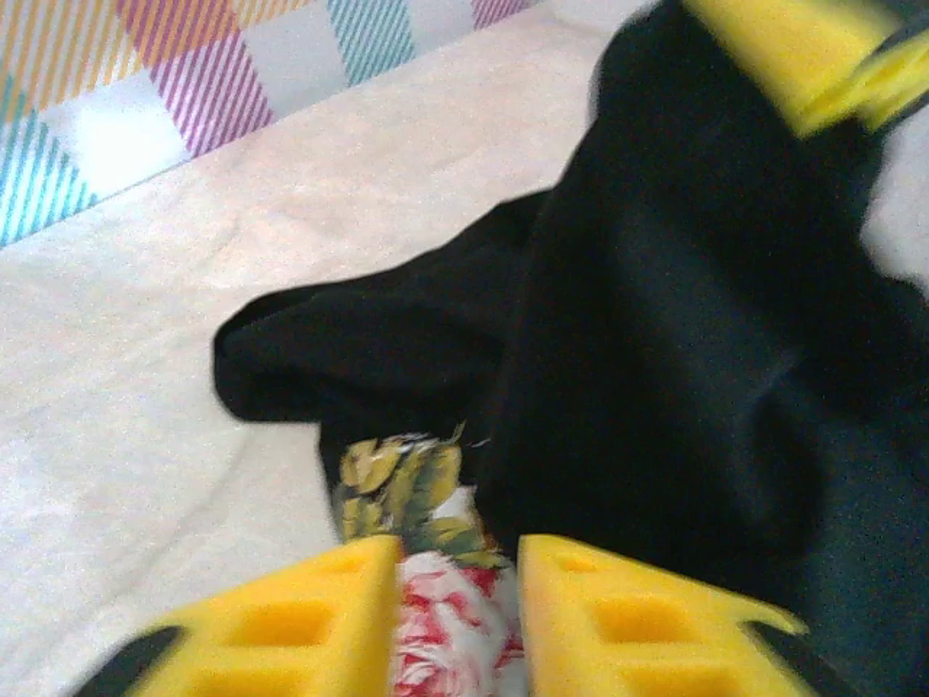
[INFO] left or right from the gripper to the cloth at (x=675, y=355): right
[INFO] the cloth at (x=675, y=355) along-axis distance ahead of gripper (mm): 34
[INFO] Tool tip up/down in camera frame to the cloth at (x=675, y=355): up
